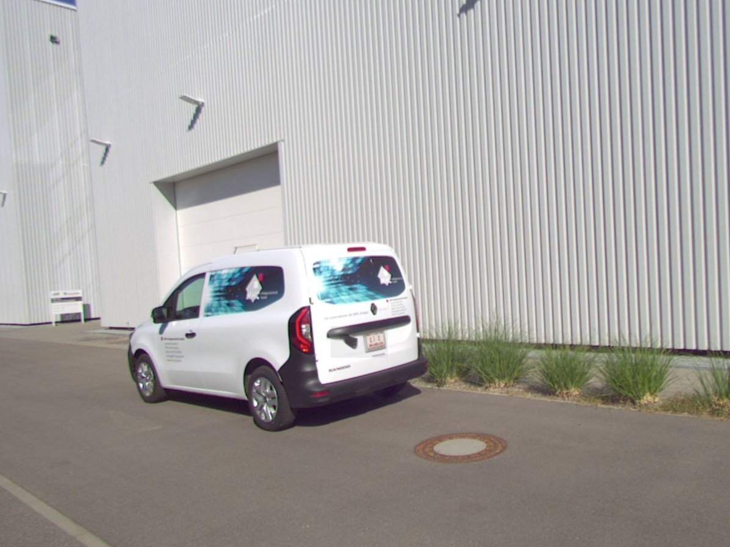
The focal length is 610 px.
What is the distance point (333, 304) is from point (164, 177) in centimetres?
1355

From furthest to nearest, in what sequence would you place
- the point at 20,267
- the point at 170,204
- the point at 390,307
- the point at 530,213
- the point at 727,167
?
1. the point at 20,267
2. the point at 170,204
3. the point at 530,213
4. the point at 727,167
5. the point at 390,307

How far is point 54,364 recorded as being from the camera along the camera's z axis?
531 inches

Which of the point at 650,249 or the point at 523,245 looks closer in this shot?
the point at 650,249

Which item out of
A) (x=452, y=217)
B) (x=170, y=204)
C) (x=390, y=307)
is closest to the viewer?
(x=390, y=307)

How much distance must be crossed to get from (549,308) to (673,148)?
278cm

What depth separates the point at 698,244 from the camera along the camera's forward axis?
24.3 ft

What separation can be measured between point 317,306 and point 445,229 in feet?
17.1

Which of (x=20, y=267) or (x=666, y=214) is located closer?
(x=666, y=214)

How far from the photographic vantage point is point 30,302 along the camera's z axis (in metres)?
28.4

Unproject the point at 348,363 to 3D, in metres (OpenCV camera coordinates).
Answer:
(-0.14, 0.84, 5.83)

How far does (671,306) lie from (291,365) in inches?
200

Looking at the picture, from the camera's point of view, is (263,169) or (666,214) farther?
(263,169)

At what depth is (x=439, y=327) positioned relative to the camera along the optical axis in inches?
297

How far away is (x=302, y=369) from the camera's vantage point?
5.56 meters

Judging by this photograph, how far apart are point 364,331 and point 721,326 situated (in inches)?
183

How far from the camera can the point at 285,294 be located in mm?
5839

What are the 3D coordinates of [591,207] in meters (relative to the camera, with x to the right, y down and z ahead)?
(3.23, -0.91, 8.43)

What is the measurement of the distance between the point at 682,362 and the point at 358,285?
319 cm

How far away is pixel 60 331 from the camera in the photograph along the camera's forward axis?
24.7m

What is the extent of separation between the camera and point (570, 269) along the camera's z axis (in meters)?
8.73

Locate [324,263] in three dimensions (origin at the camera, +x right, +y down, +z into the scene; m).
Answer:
(-0.37, -0.09, 5.89)

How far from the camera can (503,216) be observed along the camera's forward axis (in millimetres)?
9541
